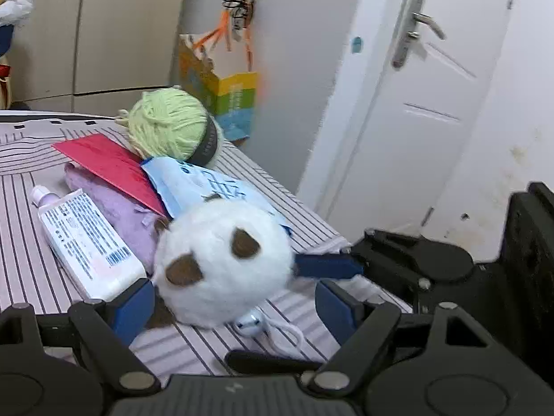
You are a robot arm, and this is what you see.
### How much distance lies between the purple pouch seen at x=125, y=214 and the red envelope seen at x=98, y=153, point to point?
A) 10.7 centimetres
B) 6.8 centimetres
B

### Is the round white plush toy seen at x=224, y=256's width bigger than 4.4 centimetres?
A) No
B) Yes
B

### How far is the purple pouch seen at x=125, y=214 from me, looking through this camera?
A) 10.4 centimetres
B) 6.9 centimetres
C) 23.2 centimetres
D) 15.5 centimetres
C

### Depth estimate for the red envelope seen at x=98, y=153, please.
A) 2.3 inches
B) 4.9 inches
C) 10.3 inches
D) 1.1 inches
C

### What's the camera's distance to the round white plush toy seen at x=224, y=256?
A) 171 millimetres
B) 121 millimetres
A

